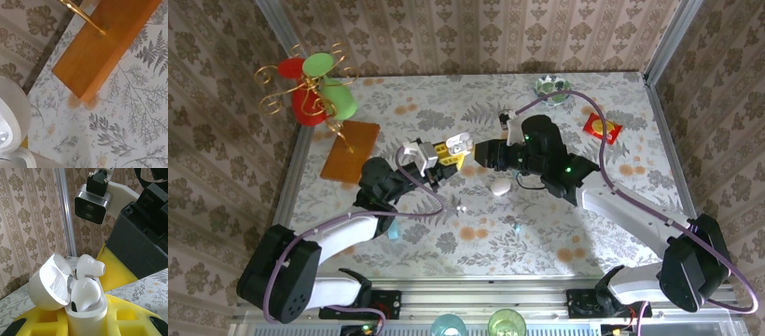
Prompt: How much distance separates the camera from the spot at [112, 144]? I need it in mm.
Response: 439

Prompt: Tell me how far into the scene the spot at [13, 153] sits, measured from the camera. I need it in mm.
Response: 93

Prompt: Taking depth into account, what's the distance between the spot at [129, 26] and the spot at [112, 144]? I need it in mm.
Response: 179

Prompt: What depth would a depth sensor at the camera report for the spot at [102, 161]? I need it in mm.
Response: 439

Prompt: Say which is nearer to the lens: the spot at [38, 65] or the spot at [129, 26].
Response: spot at [129, 26]

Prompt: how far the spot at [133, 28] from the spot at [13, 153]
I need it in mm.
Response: 428

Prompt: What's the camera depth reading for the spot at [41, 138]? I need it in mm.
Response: 562

